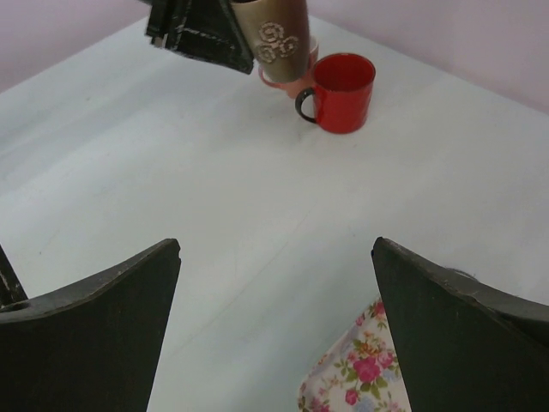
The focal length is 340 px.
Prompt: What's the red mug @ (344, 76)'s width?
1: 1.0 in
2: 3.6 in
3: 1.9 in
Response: 2

